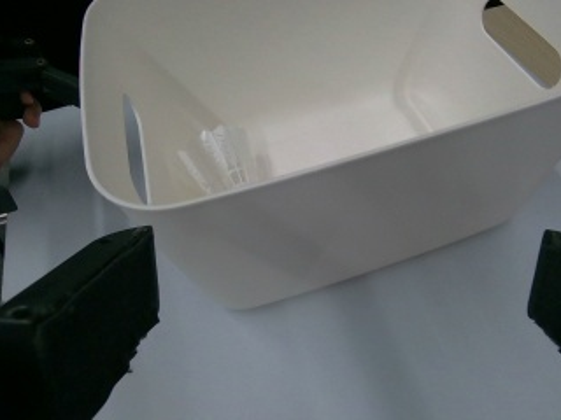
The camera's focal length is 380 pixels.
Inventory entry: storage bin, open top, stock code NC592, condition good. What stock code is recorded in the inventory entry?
The recorded stock code is NC592.

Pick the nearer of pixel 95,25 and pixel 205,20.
pixel 95,25

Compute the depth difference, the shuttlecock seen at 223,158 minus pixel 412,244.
7.4 cm

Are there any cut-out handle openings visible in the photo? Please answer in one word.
Yes

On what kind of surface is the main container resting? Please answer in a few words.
A plain, pale grey surface

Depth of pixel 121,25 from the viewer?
24.6 cm

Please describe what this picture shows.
The picture shows a white bin with cut-out handles on a pale surface, with a small white ribbed object resembling a shuttlecock inside it and dark gripper jaws at the edges of the view.

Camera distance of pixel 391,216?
19.8 cm

